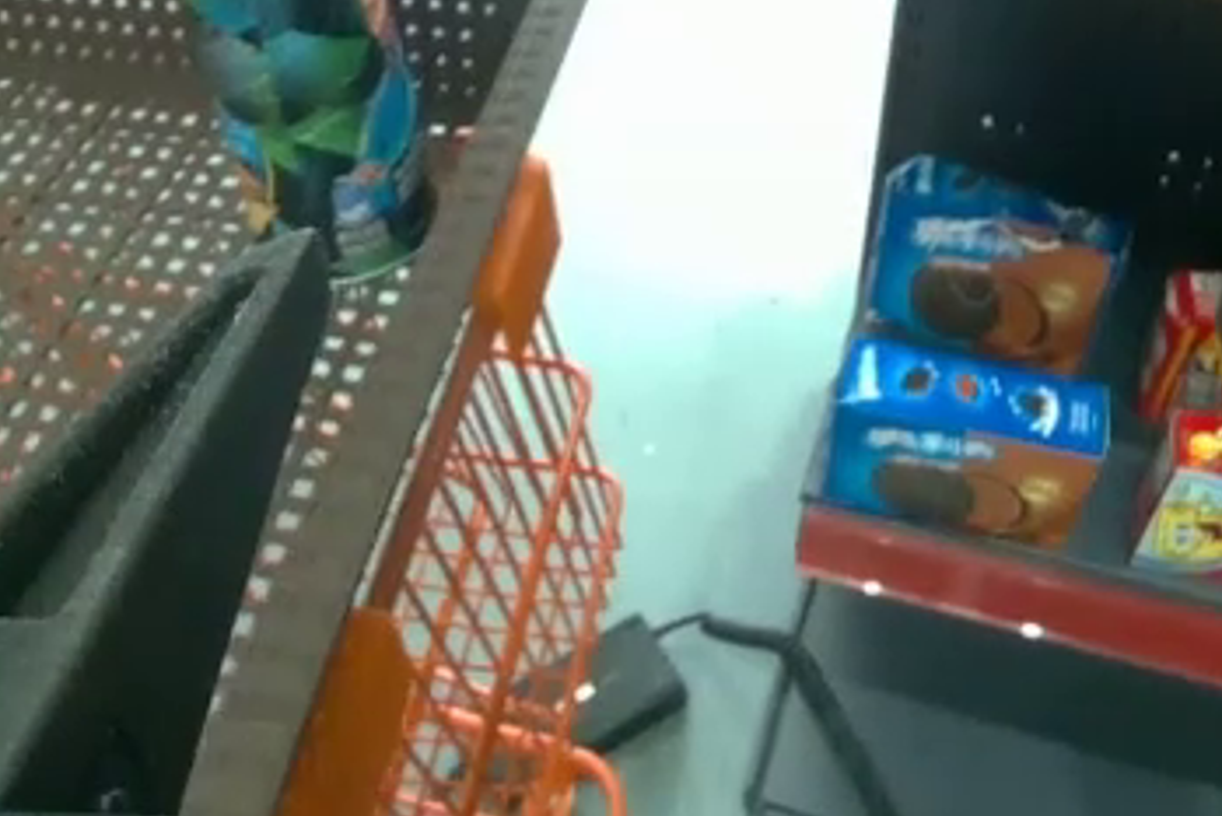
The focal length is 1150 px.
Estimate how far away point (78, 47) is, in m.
0.452
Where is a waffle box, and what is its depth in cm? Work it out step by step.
Pixel: (968, 436)
Edges: (834, 417), (1098, 474)
Size in pixels = sqrt((1098 - 834)^2 + (474 - 417)^2) = 270 px
Physical size ≈ 13.8 cm
Distance from the camera = focal length * physical size / size in pixels = 1150 * 13.8 / 270 = 58.8 cm
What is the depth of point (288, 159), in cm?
33.5
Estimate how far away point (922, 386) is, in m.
0.609
